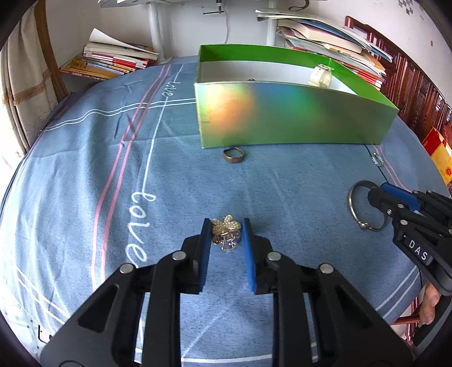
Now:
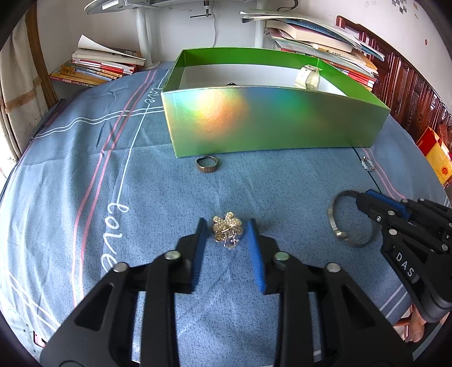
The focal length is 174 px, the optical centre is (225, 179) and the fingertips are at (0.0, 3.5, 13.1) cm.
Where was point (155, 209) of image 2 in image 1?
[184, 198]
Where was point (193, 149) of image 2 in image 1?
[220, 140]
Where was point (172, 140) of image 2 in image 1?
[200, 131]
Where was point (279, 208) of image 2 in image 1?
[302, 197]
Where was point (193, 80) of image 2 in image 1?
[212, 75]
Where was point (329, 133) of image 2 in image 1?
[342, 130]
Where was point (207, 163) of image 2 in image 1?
[233, 154]
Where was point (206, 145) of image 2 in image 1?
[231, 137]
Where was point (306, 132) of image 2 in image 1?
[323, 128]
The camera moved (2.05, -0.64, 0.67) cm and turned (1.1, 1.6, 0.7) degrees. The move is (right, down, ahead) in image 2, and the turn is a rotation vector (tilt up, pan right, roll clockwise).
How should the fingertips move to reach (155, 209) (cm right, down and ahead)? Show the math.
In image 1: (184, 198)
Lens distortion: too large to triangulate
Depth: about 13.8 cm
Right of the camera: about -5.9 cm
Down from the camera: about 2.6 cm
From the fingertips = (right, down, depth) - fingertips = (-5.9, 2.6, 13.8) - (0.0, 3.5, 13.1) = (-5.9, -0.9, 0.7) cm
Between the fingers? no
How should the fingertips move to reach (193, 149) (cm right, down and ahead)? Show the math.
In image 1: (220, 140)
Lens distortion: small
Without the rotation = (220, 140) rotated by (-1.1, -1.6, -0.7) degrees = (215, 144)
Shift in x = 215 - 193 = 22 px
Pixels from centre = 215 - 225 = -10 px
Depth = (focal length * move right - pixels from centre * move ahead) / shift = (174 * 2.05 - (-10) * 0.67) / 22 = (356.7 - (-6.7)) / 22 = 363.4 / 22 = 16.5 cm
Right of the camera = (x - centre x) * depth / focal length = (193 - 225) * 16.5 / 174 = -3.0 cm
Down from the camera = (y - centre y) * depth / focal length = (149 - 179) * 16.5 / 174 = -2.8 cm
From the fingertips = (right, down, depth) - fingertips = (-3.0, -2.8, 16.5) - (0.0, 3.5, 13.1) = (-3.0, -6.3, 3.4) cm
Between the fingers? no
